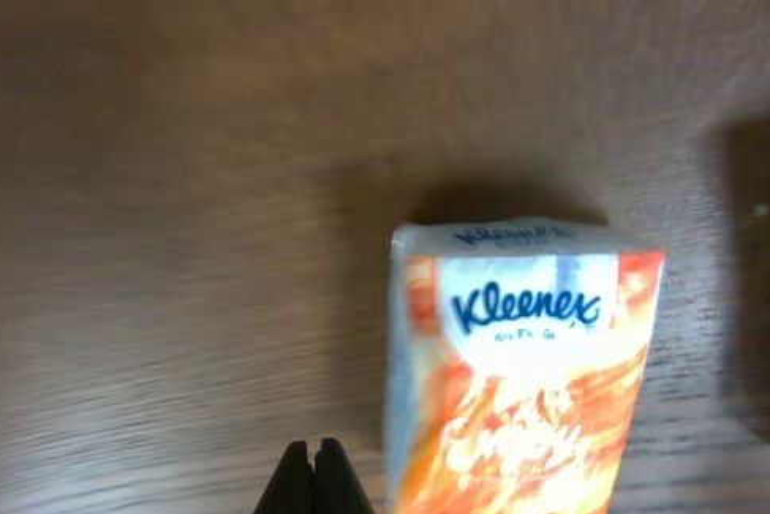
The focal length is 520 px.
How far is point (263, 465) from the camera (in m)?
0.170
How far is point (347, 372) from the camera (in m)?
0.154
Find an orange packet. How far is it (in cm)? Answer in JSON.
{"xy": [527, 293], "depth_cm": 10.7}
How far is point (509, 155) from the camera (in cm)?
12.9
